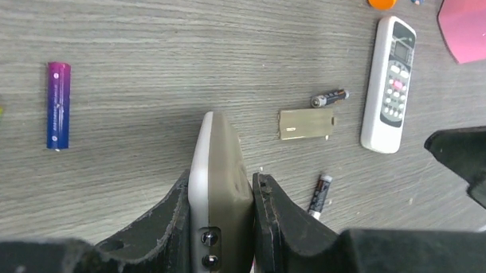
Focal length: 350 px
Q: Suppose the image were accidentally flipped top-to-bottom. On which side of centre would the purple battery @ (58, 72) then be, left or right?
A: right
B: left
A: B
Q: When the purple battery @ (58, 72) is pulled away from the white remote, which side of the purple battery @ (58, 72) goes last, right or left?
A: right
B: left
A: A
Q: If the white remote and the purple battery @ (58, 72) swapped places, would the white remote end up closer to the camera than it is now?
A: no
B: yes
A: B
